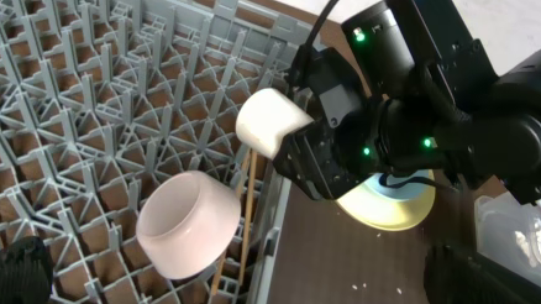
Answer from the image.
Operator: Without touching the camera, which way should the grey dish rack @ (73, 95) be moved sideways so that it's centred horizontally in the frame?
Options: right | left
Robot: right
Operator: Which side of the image should the cup move toward to become horizontally centred?
Options: right | left
Robot: right
Operator: Do you think the cup is narrow enough for the gripper fingers if they open to 20 centimeters?
Options: Yes | No
Robot: Yes
Operator: If the robot picked up the cup, which way would it have to carry it in the image to reach the grey dish rack @ (73, 95), down or up?
Options: up | down
Robot: up
